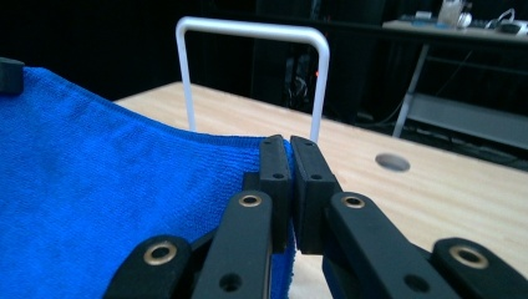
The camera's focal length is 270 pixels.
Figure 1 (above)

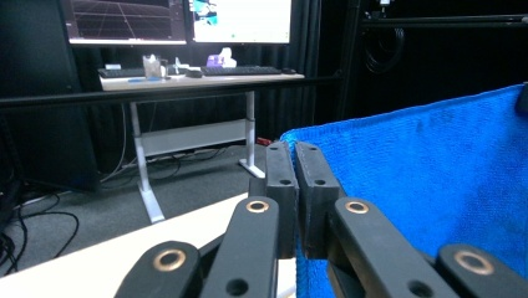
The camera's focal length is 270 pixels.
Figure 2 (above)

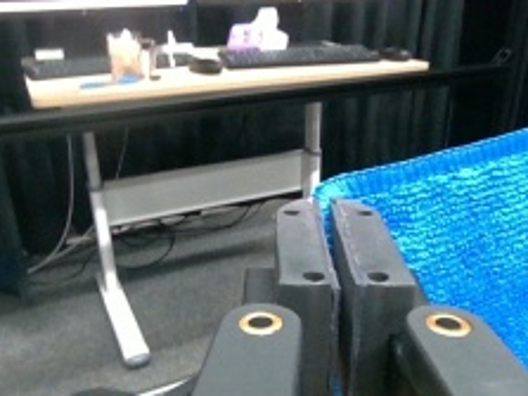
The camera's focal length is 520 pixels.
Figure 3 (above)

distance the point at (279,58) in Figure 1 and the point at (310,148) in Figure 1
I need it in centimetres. 155.4
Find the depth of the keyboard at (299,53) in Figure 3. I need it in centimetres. 143.3
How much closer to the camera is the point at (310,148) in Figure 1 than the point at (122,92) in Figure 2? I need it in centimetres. 84.5
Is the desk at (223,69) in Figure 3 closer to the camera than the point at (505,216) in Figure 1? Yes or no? No
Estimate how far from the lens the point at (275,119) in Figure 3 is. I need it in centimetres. 214.6
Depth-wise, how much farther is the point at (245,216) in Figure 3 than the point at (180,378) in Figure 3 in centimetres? 85.1
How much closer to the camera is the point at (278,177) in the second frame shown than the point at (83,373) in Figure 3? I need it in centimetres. 127.6
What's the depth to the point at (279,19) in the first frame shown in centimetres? 117.1
